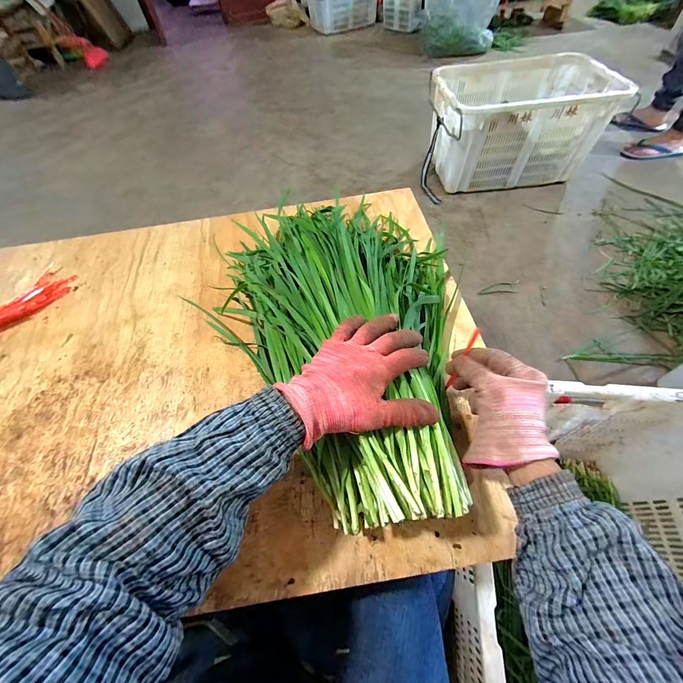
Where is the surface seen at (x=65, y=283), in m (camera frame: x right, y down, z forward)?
(-0.469, -0.099, 0.503)

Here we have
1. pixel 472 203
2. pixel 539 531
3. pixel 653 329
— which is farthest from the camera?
pixel 472 203

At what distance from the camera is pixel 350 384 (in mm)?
262

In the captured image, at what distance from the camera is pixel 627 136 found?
153.8 cm

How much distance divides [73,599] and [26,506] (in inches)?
10.38

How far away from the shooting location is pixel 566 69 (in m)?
1.352

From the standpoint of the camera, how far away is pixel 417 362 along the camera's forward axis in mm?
298

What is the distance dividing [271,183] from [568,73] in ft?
4.905

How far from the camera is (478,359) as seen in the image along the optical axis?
1.039 ft

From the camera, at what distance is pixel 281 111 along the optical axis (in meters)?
1.986

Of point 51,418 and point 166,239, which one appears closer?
point 51,418

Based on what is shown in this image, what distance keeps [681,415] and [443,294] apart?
0.487 metres

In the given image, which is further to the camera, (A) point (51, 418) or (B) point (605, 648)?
(A) point (51, 418)

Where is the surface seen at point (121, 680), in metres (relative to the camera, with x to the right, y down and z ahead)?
(-0.122, 0.188, 0.164)

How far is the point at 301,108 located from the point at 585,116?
164.4cm

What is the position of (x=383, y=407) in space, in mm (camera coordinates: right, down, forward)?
(36, 56, 253)

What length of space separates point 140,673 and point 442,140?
1.720m

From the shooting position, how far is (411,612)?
32.1cm

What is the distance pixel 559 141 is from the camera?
122.2cm

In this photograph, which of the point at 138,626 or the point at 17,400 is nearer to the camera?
the point at 138,626

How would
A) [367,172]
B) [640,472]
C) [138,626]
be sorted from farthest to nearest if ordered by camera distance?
[367,172] → [640,472] → [138,626]

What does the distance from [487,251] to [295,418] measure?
1.222 metres

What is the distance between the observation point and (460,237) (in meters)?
1.220
